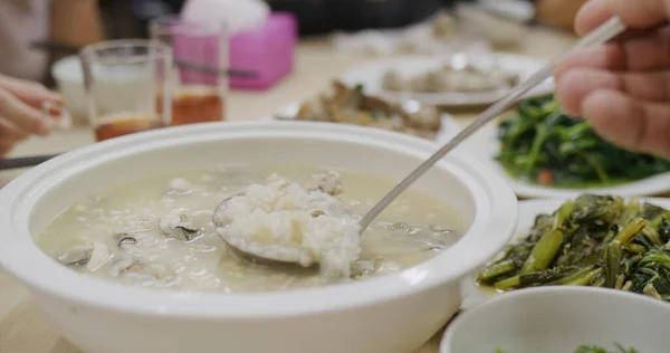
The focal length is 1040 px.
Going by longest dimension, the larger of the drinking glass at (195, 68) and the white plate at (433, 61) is the white plate.
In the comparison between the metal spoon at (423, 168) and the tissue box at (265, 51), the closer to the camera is the metal spoon.
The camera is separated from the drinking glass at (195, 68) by 920 millimeters.
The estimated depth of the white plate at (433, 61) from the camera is 1157 millimeters.
